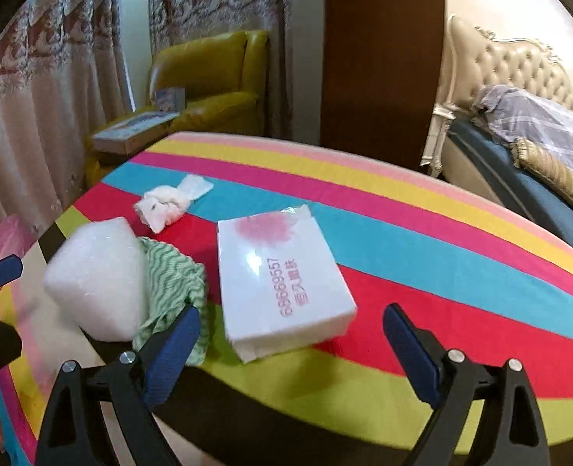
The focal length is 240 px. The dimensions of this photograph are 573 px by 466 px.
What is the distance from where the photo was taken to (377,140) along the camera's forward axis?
1.715 ft

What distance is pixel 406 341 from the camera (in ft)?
0.266

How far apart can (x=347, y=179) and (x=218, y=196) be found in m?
0.142

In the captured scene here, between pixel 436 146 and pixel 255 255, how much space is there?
157.1cm

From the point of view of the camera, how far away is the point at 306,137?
1.430 metres

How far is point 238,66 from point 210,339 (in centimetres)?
140.2

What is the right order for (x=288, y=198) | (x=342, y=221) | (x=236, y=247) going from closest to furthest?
(x=236, y=247)
(x=342, y=221)
(x=288, y=198)

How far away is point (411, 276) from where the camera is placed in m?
0.163

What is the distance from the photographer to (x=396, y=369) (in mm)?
115

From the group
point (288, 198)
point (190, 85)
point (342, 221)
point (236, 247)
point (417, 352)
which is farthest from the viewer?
point (190, 85)

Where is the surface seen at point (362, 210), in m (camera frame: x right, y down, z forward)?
(0.072, -0.022, 0.220)

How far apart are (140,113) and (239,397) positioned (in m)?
1.497

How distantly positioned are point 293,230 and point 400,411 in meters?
0.131

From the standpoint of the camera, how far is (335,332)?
0.404 ft

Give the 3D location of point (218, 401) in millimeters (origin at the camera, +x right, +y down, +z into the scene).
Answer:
(-39, 94, 106)

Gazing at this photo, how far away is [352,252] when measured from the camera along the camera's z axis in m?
0.184

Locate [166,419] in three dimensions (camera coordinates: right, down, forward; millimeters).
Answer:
(-71, 107, 94)

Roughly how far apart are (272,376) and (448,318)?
0.125 meters

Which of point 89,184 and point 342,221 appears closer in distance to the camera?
point 342,221

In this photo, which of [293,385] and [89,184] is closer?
[293,385]

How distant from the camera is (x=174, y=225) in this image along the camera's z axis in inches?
8.48

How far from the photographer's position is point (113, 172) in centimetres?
33.5

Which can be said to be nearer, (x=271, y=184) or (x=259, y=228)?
(x=259, y=228)
